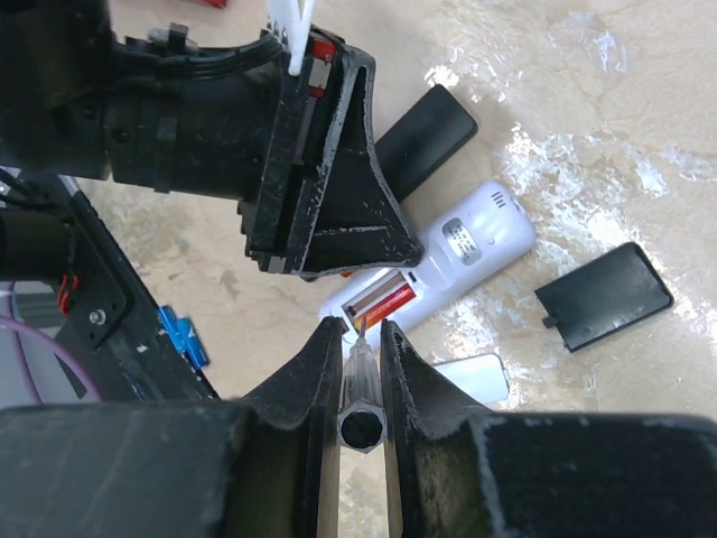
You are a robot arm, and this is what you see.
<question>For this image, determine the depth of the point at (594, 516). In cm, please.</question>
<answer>Around 2.9 cm.</answer>
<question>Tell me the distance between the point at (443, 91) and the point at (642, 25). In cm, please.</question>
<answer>It comes to 10.5 cm.</answer>
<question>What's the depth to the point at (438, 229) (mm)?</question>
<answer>About 248 mm from the camera.</answer>
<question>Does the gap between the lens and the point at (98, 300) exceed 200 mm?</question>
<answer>yep</answer>
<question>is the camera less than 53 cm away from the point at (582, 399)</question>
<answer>yep</answer>
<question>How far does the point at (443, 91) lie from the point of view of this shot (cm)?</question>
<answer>That's 25.6 cm.</answer>
